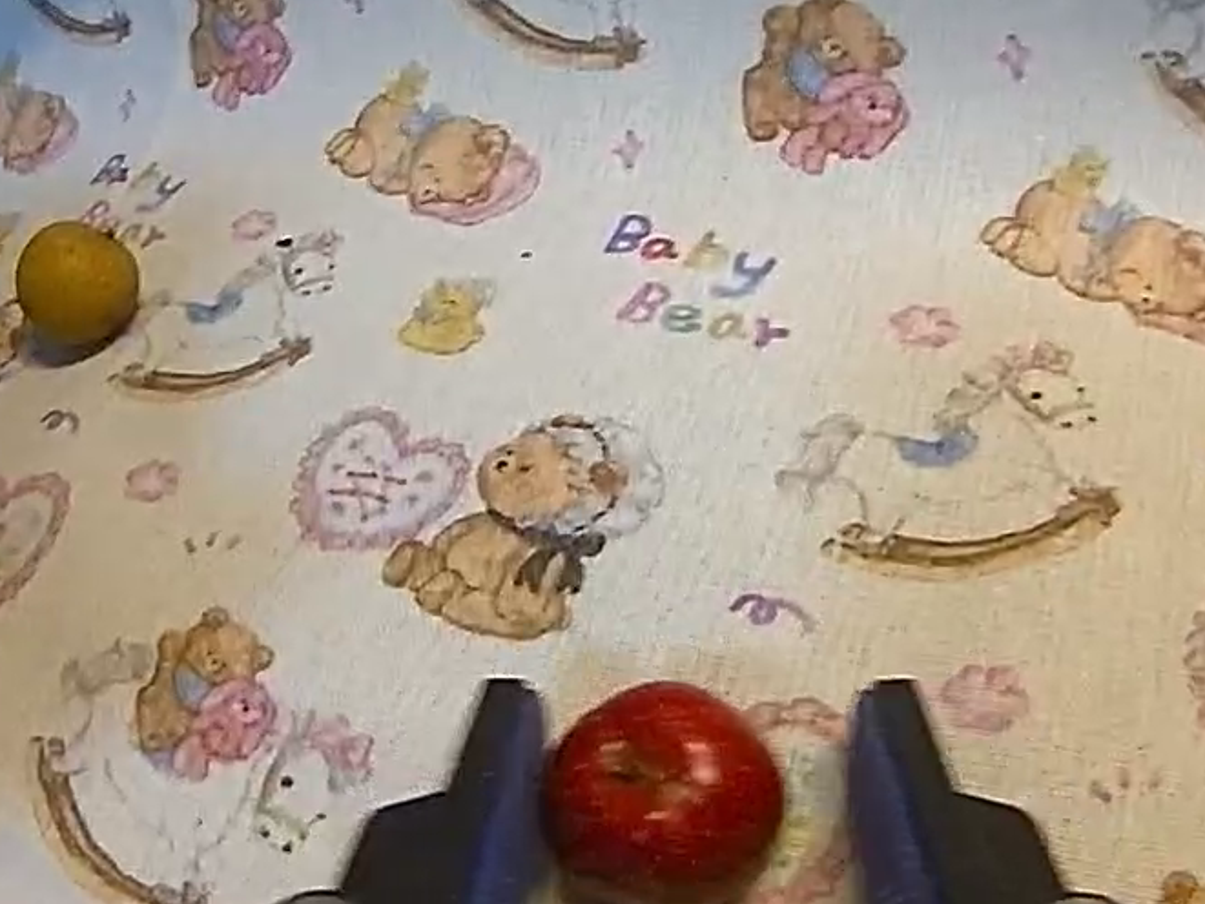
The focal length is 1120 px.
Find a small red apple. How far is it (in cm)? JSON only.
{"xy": [662, 786], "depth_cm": 11.1}
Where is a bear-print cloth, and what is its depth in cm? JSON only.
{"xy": [996, 95], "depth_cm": 18.4}
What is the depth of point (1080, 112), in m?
0.180
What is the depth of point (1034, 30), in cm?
17.6
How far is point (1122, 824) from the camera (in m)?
0.119
